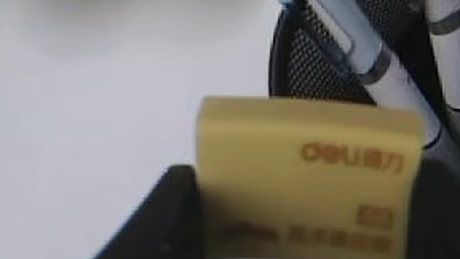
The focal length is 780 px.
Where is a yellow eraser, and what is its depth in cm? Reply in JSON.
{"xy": [304, 178], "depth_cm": 10.6}
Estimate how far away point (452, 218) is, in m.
0.099
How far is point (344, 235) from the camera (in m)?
0.108
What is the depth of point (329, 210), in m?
0.107
